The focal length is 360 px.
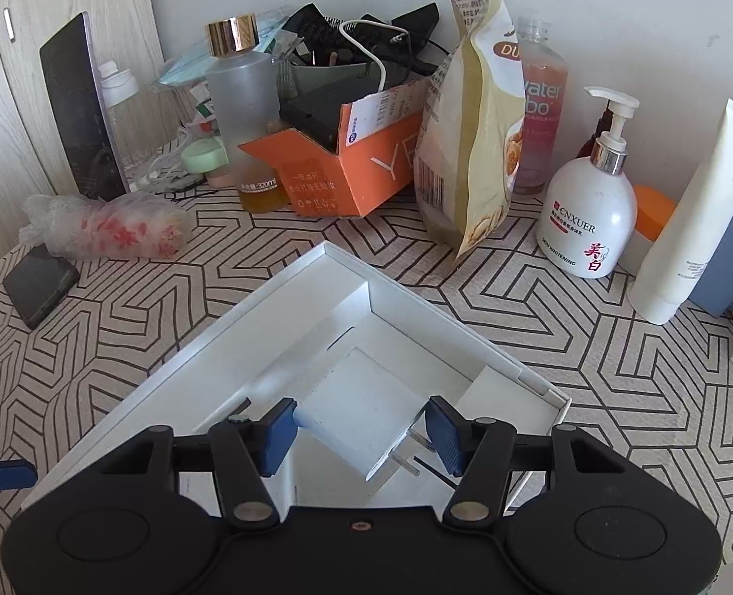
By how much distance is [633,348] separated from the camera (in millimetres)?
211

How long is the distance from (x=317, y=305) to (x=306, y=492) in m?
0.102

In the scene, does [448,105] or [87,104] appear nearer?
[448,105]

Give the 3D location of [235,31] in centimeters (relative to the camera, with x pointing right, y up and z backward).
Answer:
(-9.6, 20.3, -21.0)

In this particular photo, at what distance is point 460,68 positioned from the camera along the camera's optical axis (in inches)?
6.31

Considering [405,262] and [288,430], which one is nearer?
[288,430]

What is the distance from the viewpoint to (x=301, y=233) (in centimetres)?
30.3

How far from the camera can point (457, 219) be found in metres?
0.225

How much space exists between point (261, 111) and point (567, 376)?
0.970 feet

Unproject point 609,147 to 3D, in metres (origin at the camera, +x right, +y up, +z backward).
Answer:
(0.168, 0.108, -0.200)

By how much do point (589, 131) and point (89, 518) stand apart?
414 millimetres

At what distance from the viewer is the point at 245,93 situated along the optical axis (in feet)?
0.811

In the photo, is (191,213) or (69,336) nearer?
(69,336)

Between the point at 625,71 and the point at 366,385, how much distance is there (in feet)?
1.133

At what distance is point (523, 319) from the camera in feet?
0.763

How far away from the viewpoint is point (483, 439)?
0.082 meters

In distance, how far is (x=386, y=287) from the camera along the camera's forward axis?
0.209 m

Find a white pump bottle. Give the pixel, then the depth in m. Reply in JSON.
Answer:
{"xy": [587, 221], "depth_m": 0.223}

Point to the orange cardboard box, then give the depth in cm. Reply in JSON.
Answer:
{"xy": [355, 173], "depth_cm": 25.5}
